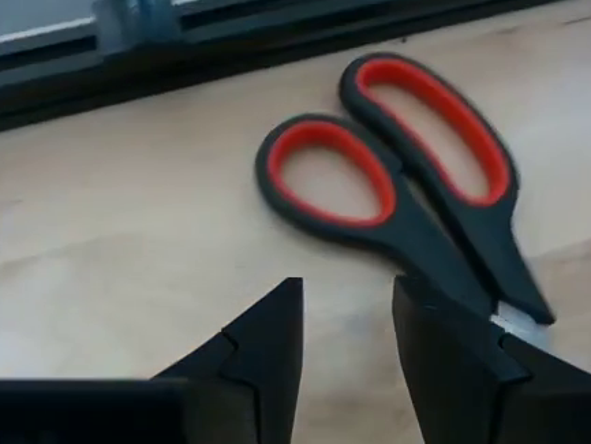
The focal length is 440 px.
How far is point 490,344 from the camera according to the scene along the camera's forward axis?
6.8 centimetres

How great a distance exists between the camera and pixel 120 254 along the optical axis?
13.6cm

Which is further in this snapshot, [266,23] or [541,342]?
[266,23]

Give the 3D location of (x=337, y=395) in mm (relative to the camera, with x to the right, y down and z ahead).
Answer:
(12, 47, 119)

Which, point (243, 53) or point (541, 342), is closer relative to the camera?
point (541, 342)

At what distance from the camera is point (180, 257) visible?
135mm

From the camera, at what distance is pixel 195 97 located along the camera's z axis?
15.8 centimetres

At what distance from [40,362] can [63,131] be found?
0.076 metres

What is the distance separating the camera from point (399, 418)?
116mm

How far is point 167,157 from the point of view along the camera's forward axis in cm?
14.9

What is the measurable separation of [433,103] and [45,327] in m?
0.141

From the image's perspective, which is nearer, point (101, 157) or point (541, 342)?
point (541, 342)

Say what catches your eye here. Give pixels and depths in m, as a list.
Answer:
- scissors (445, 261): 0.127 m

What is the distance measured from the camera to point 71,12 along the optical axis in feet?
0.505

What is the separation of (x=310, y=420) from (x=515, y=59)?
0.144m

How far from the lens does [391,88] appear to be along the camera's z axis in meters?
0.156

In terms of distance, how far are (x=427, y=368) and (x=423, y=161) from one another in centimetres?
7.3

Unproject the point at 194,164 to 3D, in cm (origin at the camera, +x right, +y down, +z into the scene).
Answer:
(-3.3, -1.9, 14.7)
